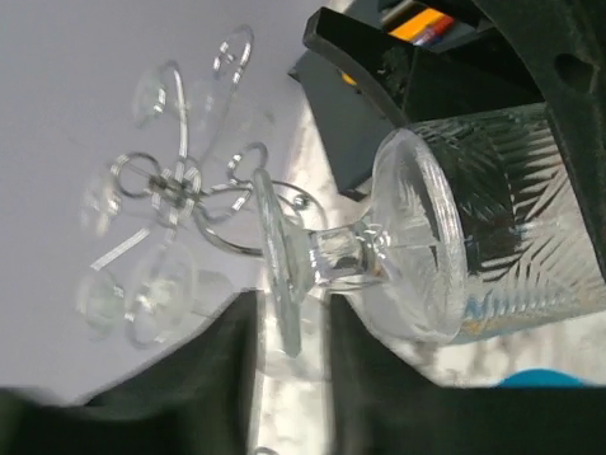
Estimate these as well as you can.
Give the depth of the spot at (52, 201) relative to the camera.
Maybe 60.4 centimeters.
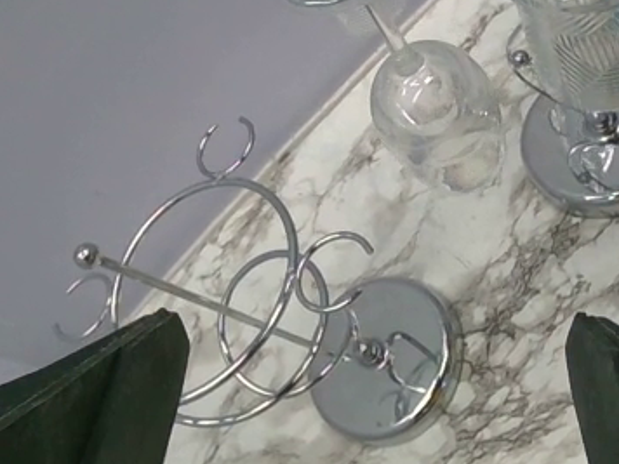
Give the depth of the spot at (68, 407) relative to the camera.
Maybe 10.7 centimeters.
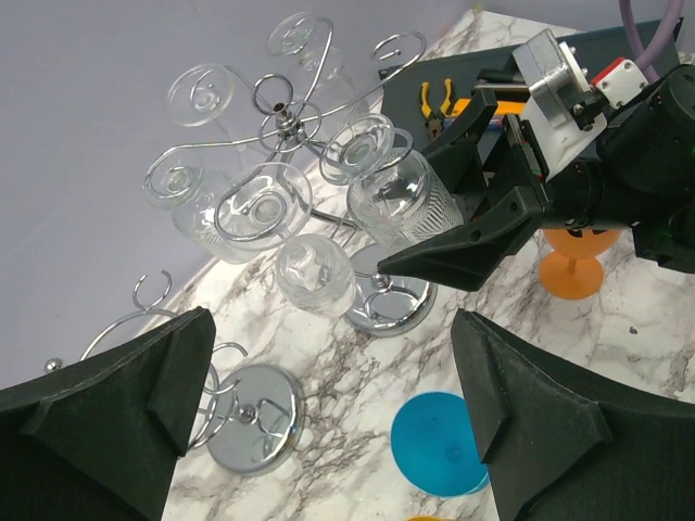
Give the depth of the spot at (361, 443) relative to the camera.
Maybe 52.7 centimeters.
